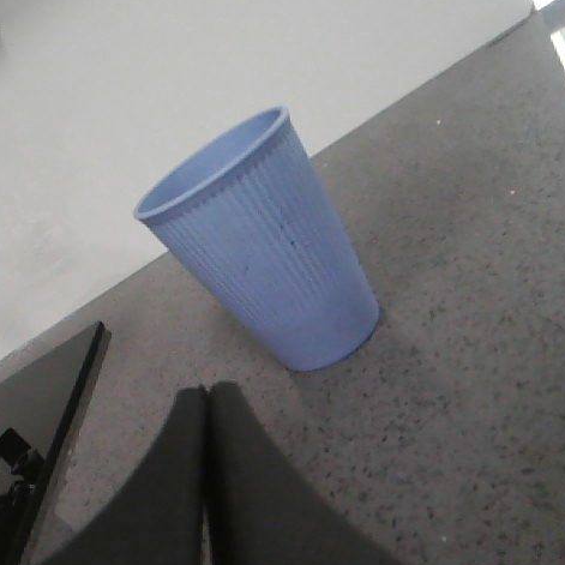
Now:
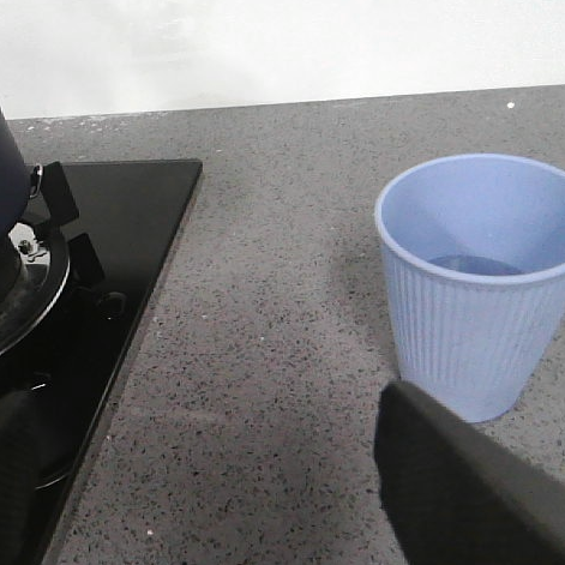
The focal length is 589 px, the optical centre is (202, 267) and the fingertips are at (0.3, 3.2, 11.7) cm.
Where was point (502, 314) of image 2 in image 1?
[244, 213]
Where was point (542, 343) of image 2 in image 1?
[324, 233]
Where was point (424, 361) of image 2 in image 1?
[250, 310]
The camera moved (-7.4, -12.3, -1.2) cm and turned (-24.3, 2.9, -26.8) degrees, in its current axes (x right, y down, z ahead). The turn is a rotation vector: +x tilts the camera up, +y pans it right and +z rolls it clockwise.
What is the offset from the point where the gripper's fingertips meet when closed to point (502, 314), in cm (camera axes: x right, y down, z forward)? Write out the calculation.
Same point in image 1: (244, 213)
Lens distortion: small
With the camera's turn undone = (244, 213) rotated by (24.3, -2.9, 26.8) degrees = (304, -33)
Disparity in y = -33 - 314 = -347 px
Pixels from centre = -33 - 267 = -300 px
Depth = (focal length * move down - pixels from centre * move ahead) / disparity = (589 * (-12.3) - (-300) * (-1.2)) / (-347) = (-7244.7 - 360) / (-347) = -7604.7 / (-347) = 21.9 cm
Right of the camera ≈ 11.0 cm
Down from the camera ≈ 1.7 cm
Offset = (right, down, depth) - fingertips = (11.0, 1.7, 21.9) - (0.3, 3.2, 11.7) = (10.7, -1.5, 10.2) cm
Between the fingers? no
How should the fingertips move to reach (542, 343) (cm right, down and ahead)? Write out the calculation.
Same point in image 1: (324, 233)
Lens distortion: small
With the camera's turn undone = (324, 233) rotated by (24.3, -2.9, 26.8) degrees = (368, 33)
Disparity in y = 33 - 343 = -310 px
Pixels from centre = 33 - 267 = -234 px
Depth = (focal length * move down - pixels from centre * move ahead) / disparity = (589 * (-12.3) - (-234) * (-1.2)) / (-310) = (-7244.7 - 280.8) / (-310) = -7525.5 / (-310) = 24.3 cm
Right of the camera = (x - centre x) * depth / focal length = (542 - 202) * 24.3 / 589 = 14.0 cm
Down from the camera = (y - centre y) * depth / focal length = (343 - 267) * 24.3 / 589 = 3.1 cm
Offset = (right, down, depth) - fingertips = (14.0, 3.1, 24.3) - (0.3, 3.2, 11.7) = (13.7, -0.1, 12.6) cm
Between the fingers? no
